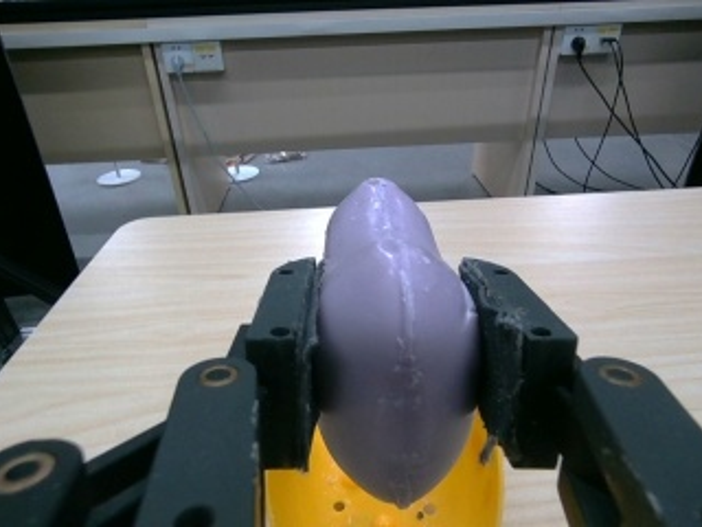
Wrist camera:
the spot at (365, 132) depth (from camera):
1740mm
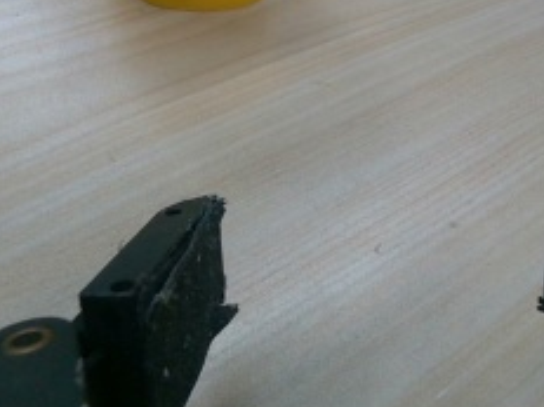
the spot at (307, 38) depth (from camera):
205mm
